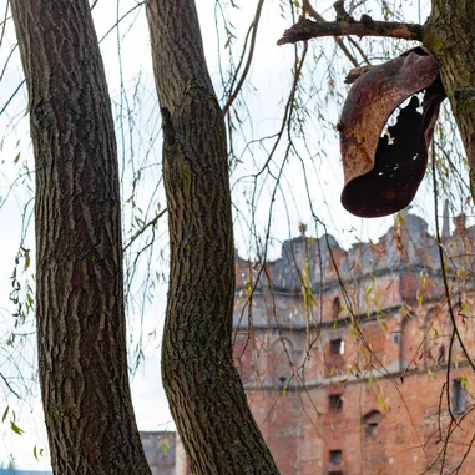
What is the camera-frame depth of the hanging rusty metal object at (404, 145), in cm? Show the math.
Edge pixels: (410, 49), (372, 218)
Physical size parallel to the image plane ≈ 38.5 cm
Size in pixels = √((410 - 372)² + (218 - 49)²) = 173 px
Focal length ≈ 920 px
Depth = focal length × physical size / size in pixels = 920 × 38.5 / 173 = 204.7 cm
